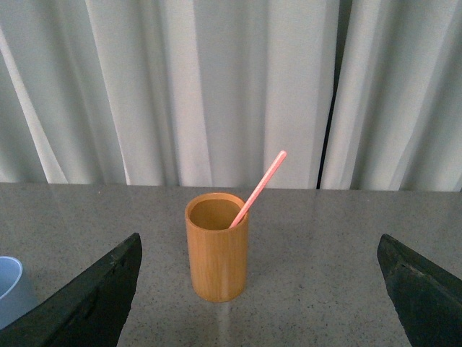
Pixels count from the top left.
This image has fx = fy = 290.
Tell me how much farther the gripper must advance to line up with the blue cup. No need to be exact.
Roughly 119 millimeters
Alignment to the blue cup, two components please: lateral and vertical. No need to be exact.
233 millimeters left / 192 millimeters down
